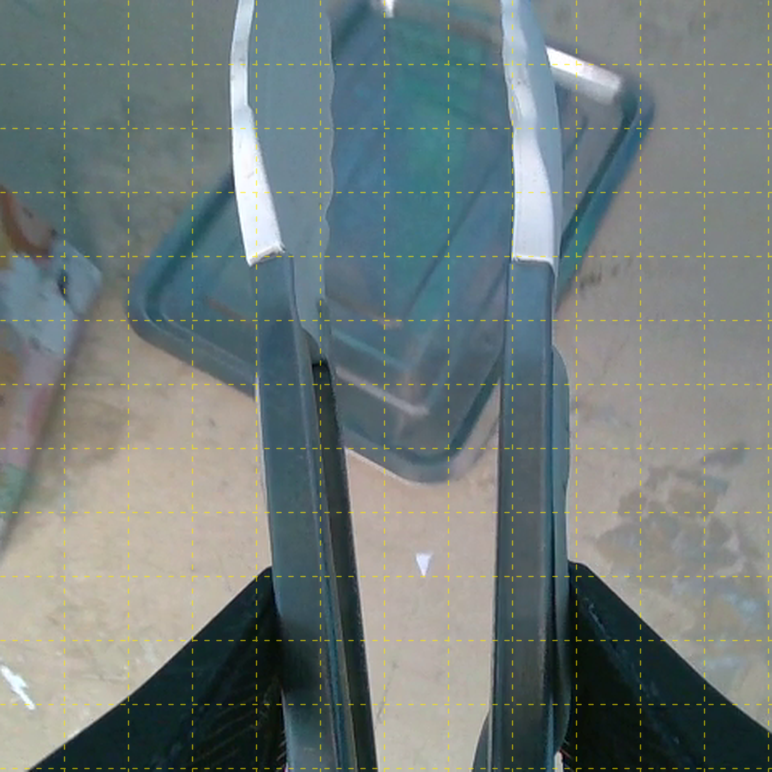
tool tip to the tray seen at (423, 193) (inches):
15.6
